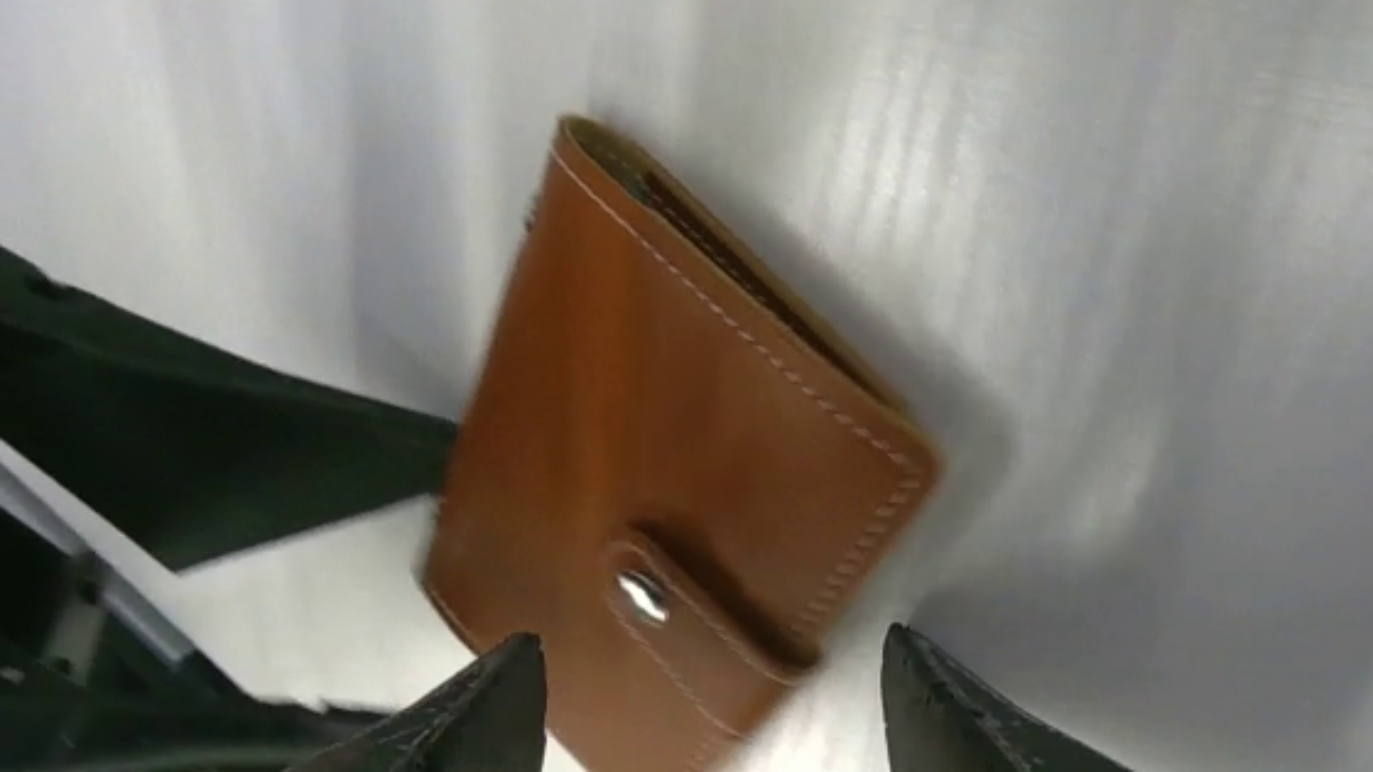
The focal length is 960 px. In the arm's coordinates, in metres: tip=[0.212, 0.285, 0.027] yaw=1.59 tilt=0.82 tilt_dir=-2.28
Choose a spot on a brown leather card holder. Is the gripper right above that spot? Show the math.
Brown leather card holder: pixel (685, 474)
Spot straight below the gripper: (731, 643)
Gap right in the image ≈ -0.010 m
Gap up in the image ≈ 0.025 m
Image right, in the arm's axes = (cos(yaw), sin(yaw)) = (cos(1.59), sin(1.59)) = (-0.019, 1.000)
Image up, in the arm's axes = (-sin(yaw), cos(yaw)) = (-1.000, -0.019)
Move = gap right × image right + gap up × image up = -0.010 × (-0.019, 1.000) + 0.025 × (-1.000, -0.019) = (-0.025, -0.010) m
Goal = tip + move = (0.212, 0.285) + (-0.025, -0.010) = (0.187, 0.275) m
Distance to move = √((-0.025)² + (-0.010)²) = 0.027 m
Lined up (within 0.02 m)? 0.027 ≥ 0.02, so no
